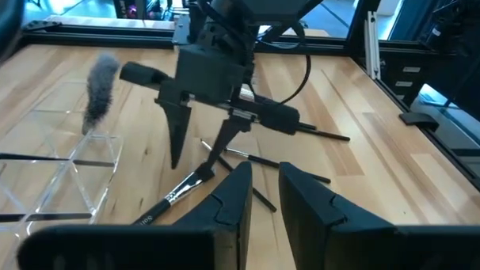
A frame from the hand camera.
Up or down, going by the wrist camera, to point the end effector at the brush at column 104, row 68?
Up.
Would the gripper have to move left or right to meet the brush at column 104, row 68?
Left.
